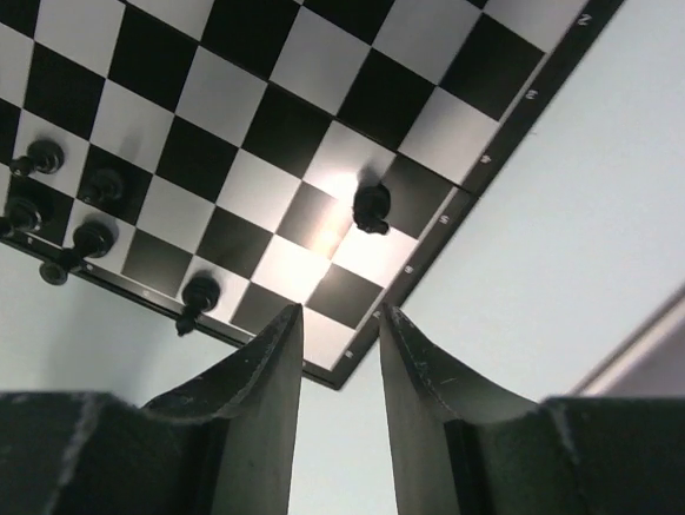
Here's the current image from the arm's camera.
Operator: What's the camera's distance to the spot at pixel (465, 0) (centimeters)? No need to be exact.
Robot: 18
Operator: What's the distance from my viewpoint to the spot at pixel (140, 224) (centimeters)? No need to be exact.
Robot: 23
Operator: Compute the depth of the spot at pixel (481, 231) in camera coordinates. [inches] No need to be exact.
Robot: 9
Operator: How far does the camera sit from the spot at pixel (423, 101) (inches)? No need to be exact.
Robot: 8
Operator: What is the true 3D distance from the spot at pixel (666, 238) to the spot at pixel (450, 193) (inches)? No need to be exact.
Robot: 5
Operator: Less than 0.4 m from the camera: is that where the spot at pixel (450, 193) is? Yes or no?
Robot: Yes
